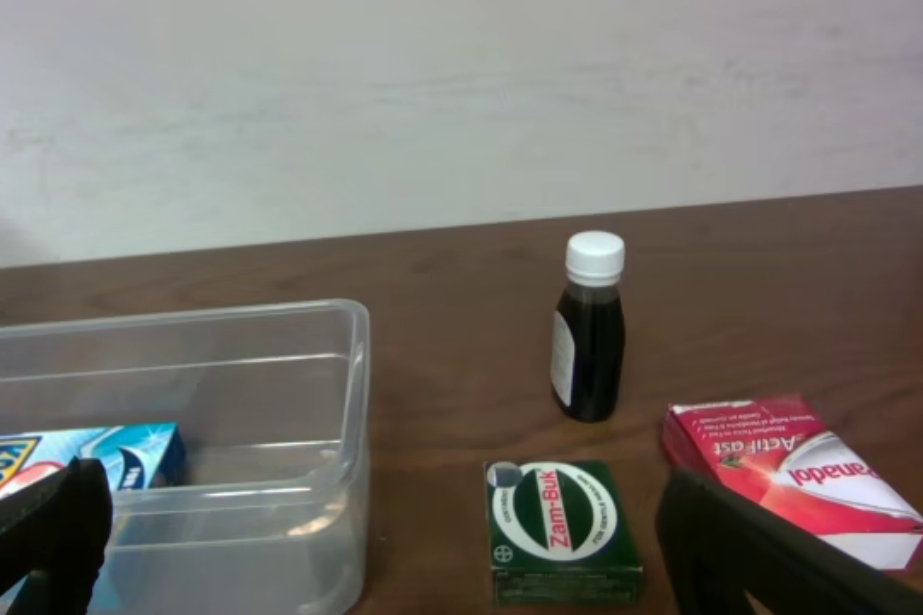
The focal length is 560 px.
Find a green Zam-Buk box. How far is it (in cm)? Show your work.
Position in the image: (564, 557)
Opposite edges: (489, 533), (628, 533)
Span in pixels = 628 − 489 = 139 px
Physical span ≈ 6.1 cm
Distance from the camera = focal length × physical span / span in pixels = 560 × 6.1 / 139 = 24.6 cm
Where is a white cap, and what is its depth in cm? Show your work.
Position in the image: (595, 246)
Opposite edges: (566, 258), (623, 258)
Span in pixels = 623 − 566 = 57 px
Physical span ≈ 2.8 cm
Distance from the camera = focal length × physical span / span in pixels = 560 × 2.8 / 57 = 27.5 cm
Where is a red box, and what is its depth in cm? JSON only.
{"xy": [758, 443], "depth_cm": 26.7}
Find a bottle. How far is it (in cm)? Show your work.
Position in the image: (587, 339)
Opposite edges: (554, 323), (622, 328)
Span in pixels = √((622 − 554)² + (328 − 323)²) = 68 px
Physical span ≈ 3.7 cm
Distance from the camera = focal length × physical span / span in pixels = 560 × 3.7 / 68 = 30.5 cm
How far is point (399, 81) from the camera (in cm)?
52.5
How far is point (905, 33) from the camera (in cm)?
50.0
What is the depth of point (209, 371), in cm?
32.0
